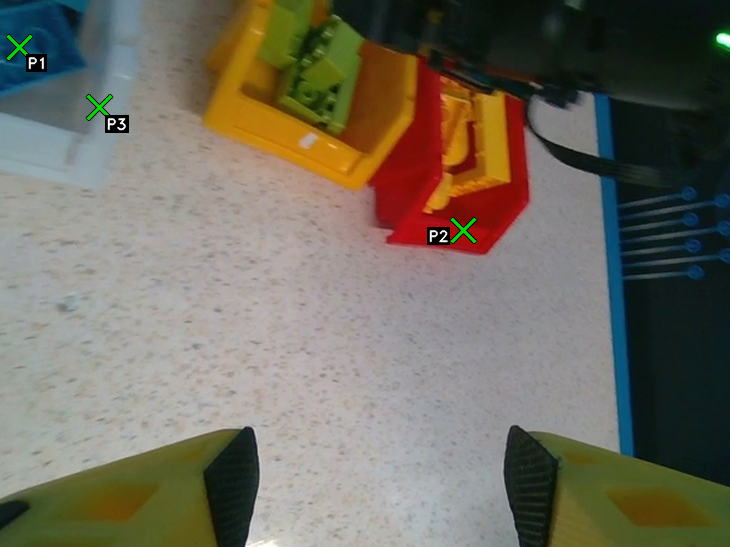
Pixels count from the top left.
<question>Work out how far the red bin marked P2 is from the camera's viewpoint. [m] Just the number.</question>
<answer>0.405</answer>
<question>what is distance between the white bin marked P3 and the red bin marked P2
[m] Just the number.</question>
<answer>0.278</answer>
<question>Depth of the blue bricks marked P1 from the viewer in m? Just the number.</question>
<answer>0.230</answer>
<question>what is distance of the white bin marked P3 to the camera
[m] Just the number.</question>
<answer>0.219</answer>
